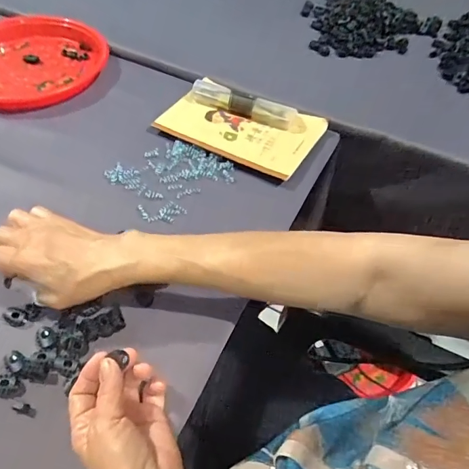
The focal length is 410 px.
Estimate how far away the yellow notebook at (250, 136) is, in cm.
58.5
